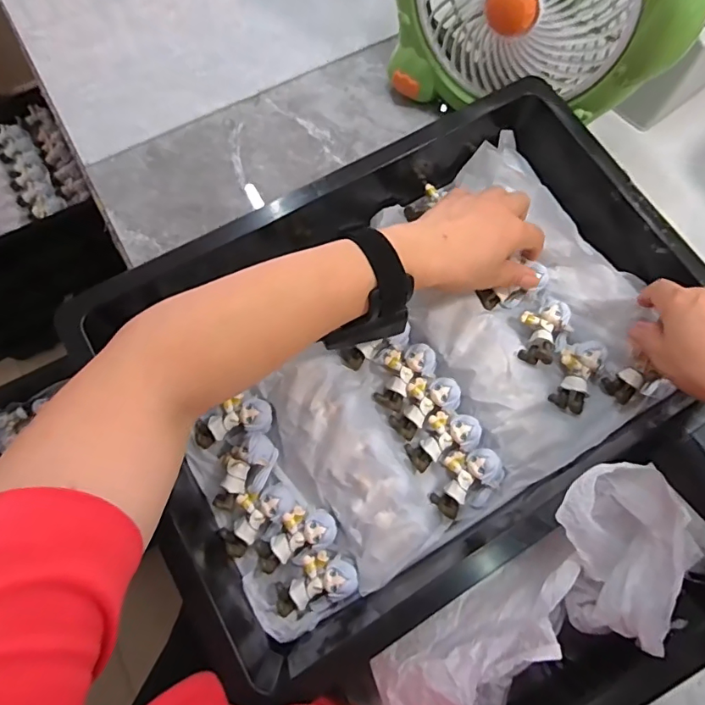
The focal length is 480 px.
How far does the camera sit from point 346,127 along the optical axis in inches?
19.39

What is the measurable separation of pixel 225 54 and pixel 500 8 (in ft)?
0.929

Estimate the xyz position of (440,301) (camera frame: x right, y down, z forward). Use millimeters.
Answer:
(77, -45, 420)

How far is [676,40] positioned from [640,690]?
43.5 cm

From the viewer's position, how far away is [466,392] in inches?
15.80

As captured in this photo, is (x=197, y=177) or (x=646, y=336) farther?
(x=197, y=177)

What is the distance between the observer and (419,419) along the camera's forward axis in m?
0.393

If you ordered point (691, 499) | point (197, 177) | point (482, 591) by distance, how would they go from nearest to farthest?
point (691, 499), point (482, 591), point (197, 177)

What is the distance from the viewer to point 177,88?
1.614ft

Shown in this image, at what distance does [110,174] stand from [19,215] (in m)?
0.645

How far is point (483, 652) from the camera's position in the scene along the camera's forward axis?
0.276 m

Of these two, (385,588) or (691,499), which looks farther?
(385,588)

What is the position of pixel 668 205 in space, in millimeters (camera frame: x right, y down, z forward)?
(321, -149, 487)

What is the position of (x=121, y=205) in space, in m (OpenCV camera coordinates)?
(-0.227, -0.144, 0.472)

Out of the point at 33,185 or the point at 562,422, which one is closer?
the point at 562,422

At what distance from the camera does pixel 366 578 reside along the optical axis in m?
0.356

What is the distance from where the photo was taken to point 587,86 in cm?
39.8

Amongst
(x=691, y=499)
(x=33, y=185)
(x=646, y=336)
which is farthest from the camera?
(x=33, y=185)

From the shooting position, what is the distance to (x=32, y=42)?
0.499m

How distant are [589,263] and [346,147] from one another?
0.845 feet

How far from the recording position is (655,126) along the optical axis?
50.9cm

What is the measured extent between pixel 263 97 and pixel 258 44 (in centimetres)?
6.1

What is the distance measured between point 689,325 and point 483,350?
0.144m
